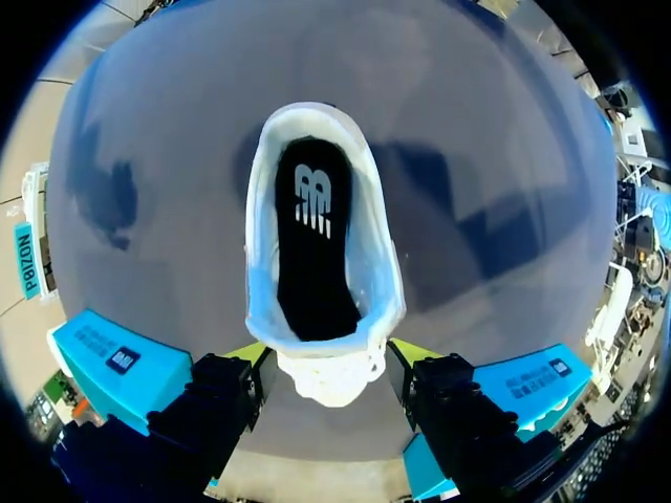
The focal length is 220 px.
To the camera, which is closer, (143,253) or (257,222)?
(257,222)

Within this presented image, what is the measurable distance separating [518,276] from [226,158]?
39.5 cm

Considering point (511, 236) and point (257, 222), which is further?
point (511, 236)

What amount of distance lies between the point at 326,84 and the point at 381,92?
0.057 metres

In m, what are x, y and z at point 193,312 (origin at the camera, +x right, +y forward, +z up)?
(-0.185, 0.244, -0.074)

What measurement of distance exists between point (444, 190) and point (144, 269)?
395 millimetres

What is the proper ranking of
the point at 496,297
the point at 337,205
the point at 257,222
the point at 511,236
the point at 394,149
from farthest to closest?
the point at 496,297 → the point at 511,236 → the point at 394,149 → the point at 337,205 → the point at 257,222

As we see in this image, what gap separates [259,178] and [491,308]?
0.311m

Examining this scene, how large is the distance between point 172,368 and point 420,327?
0.342 metres

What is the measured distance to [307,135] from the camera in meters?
0.102

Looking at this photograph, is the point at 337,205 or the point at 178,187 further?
the point at 178,187

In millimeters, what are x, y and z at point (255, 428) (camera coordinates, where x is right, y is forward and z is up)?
(-151, 313, -330)

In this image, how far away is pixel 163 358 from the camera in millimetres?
232

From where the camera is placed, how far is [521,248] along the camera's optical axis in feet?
0.726

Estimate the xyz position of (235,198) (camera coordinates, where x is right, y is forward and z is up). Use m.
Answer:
(-0.101, 0.208, 0.060)

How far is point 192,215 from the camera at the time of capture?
21.1 centimetres

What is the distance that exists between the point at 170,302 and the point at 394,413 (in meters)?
0.388

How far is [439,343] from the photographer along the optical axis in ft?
0.835

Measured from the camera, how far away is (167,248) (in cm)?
22.1

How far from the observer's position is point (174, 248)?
221mm

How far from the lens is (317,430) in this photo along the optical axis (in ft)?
1.007

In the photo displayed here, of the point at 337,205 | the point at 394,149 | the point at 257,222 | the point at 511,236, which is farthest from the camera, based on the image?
the point at 511,236

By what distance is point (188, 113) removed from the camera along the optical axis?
179 millimetres
